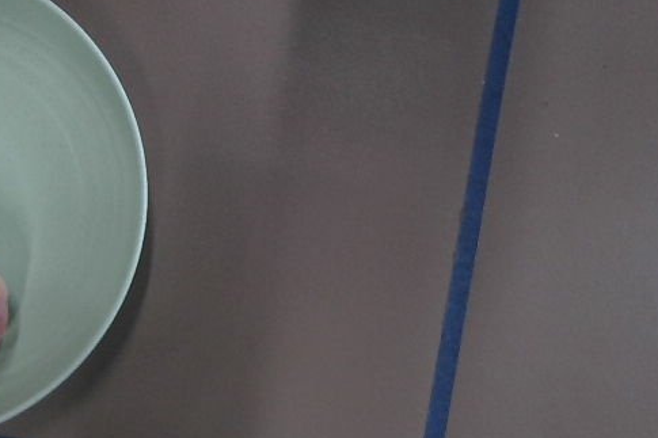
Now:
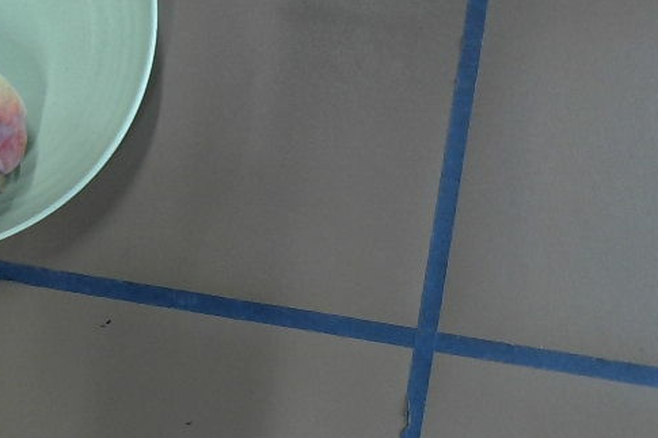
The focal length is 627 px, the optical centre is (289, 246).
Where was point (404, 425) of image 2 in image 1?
out of view
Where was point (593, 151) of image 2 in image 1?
[594, 329]
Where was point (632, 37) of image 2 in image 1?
[636, 211]
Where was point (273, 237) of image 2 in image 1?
[264, 413]
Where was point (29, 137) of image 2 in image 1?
[10, 311]
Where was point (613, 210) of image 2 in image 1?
[613, 391]
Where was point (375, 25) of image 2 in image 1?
[372, 193]
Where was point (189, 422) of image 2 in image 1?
out of view
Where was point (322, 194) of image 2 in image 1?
[315, 369]
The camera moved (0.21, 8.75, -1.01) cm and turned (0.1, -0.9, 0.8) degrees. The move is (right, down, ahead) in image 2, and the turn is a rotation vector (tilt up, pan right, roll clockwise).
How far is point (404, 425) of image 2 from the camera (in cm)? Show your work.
In image 1: out of view, so can't triangulate
Depth ≈ 31.4 cm
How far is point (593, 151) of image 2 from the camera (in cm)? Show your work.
In image 1: (594, 329)
Lens distortion: small
Without the rotation = (594, 329) rotated by (-0.1, 0.9, -0.8) degrees = (607, 326)
Disparity in y = 326 - 151 = 175 px
Pixels from centre = 326 - 246 = 80 px
Depth = (focal length · move down - pixels from centre · move ahead) / disparity = (627 · 8.75 - 80 · (-1.01)) / 175 = (5486.25 - (-80.8)) / 175 = 5567.05 / 175 = 31.8 cm
